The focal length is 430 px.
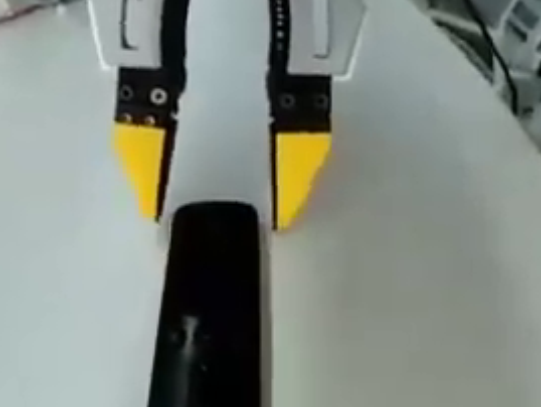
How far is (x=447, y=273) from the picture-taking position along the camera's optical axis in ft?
0.610

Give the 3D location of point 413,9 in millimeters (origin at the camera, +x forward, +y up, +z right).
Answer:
(462, 239, 179)

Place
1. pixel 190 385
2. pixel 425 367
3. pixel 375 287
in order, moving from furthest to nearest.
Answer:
pixel 375 287
pixel 425 367
pixel 190 385

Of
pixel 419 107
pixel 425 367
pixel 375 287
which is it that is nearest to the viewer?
pixel 425 367

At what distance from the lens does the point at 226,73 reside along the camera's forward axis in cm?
30.3

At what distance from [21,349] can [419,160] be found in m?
0.230

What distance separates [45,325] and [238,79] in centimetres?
21.2

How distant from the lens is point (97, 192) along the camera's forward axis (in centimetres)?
21.0

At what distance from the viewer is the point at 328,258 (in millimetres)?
186

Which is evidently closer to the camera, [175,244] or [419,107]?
[175,244]

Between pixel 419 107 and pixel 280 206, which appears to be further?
pixel 419 107

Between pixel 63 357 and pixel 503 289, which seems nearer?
pixel 63 357

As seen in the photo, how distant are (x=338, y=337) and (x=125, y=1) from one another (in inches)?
5.77

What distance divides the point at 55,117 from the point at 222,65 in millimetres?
128

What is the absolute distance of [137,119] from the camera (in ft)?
0.488

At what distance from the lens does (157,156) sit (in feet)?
0.511

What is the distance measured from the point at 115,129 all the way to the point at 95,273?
6.6cm

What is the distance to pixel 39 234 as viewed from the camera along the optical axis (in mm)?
189

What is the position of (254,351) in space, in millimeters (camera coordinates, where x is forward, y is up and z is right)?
(141, -51, -5)

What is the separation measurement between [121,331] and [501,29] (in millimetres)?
1305

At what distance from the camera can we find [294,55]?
14.5cm

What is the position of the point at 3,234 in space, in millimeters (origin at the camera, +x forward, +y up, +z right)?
(188, -12, -136)

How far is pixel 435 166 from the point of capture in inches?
9.48
